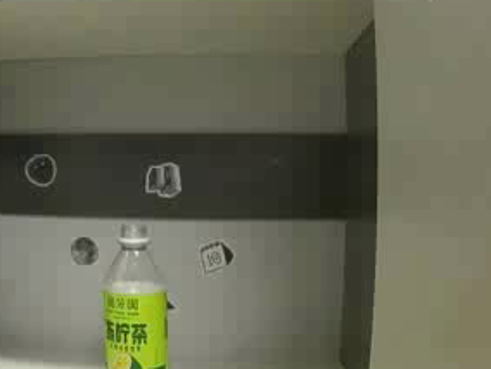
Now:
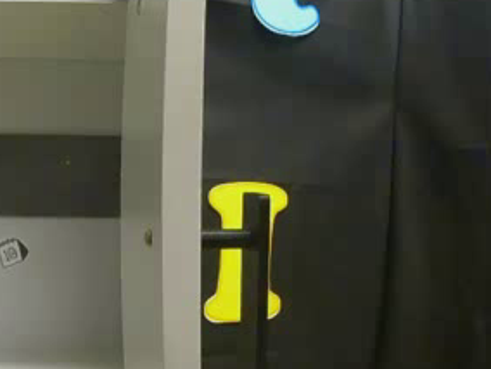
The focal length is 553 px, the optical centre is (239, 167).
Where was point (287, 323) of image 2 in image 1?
hidden
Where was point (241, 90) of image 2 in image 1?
hidden
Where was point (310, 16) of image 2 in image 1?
out of view
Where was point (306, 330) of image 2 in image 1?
out of view
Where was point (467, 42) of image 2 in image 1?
out of view
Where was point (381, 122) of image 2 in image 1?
out of view
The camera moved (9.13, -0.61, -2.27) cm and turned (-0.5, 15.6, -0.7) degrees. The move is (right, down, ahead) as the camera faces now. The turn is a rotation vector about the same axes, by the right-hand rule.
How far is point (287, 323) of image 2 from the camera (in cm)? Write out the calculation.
In image 1: hidden, so can't triangulate
Depth by eye ≈ 113.3 cm
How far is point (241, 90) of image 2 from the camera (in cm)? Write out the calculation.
In image 1: hidden, so can't triangulate
Depth by eye ≈ 110.2 cm
